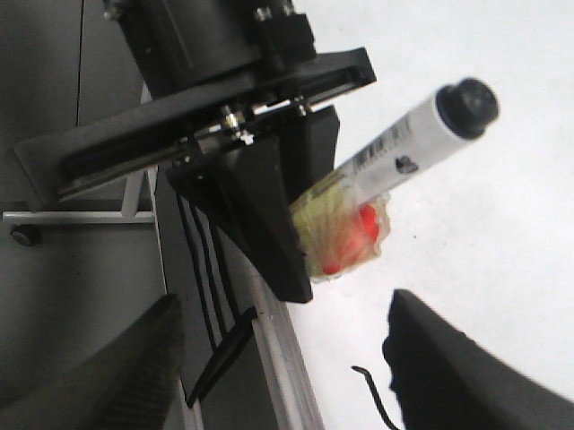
I need to know which is nearer the camera, the point at column 8, row 276 or the point at column 454, row 339.
1) the point at column 454, row 339 2) the point at column 8, row 276
1
what is distance of the point at column 492, row 103 to the camera
1) 10 centimetres 2) 6 centimetres
1
Work out which of the point at column 365, row 97 and the point at column 123, row 408 is closer to the camera.
1) the point at column 365, row 97 2) the point at column 123, row 408
2
Quick check: how far is the point at column 454, row 339 from the point at column 318, row 206?
1) 7 centimetres 2) 4 centimetres
1
